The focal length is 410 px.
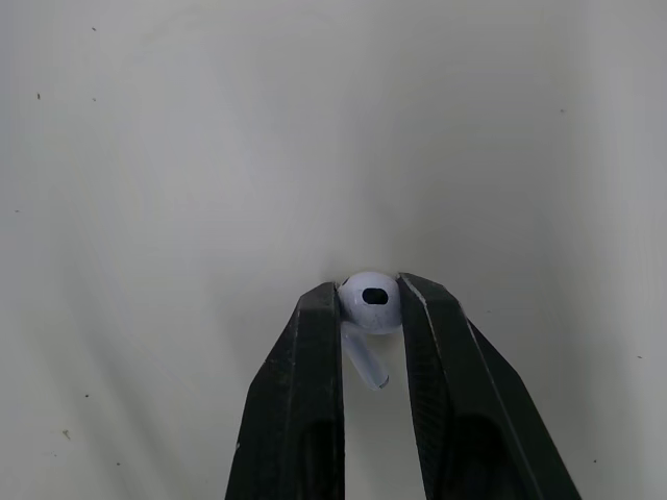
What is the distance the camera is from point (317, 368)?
0.067m

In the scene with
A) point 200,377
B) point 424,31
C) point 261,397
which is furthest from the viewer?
point 200,377

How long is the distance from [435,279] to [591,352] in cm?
4.5

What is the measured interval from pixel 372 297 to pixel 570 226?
5.0 centimetres

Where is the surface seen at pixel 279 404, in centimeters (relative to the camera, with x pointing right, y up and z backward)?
(-0.9, -2.4, -6.3)

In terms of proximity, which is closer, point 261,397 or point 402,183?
point 261,397

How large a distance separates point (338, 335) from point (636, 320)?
0.262 ft

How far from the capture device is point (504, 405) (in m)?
0.061

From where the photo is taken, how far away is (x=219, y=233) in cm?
9.9

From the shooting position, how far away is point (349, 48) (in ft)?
0.285

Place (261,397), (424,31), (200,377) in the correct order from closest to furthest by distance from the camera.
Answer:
(261,397) → (424,31) → (200,377)

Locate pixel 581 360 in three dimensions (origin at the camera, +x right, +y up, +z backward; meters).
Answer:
(0.063, -0.028, -0.102)

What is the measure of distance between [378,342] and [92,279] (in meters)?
0.076

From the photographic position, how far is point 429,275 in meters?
0.100

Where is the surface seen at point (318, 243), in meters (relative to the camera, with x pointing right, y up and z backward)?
(-0.004, 0.002, -0.099)

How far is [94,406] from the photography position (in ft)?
0.378

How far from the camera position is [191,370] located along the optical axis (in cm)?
11.0

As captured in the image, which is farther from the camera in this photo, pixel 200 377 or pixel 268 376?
pixel 200 377

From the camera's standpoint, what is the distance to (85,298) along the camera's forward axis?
0.106 m

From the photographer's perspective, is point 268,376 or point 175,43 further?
point 175,43

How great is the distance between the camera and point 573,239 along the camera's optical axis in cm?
9.6

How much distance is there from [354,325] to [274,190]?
37 millimetres

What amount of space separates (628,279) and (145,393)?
5.13 inches
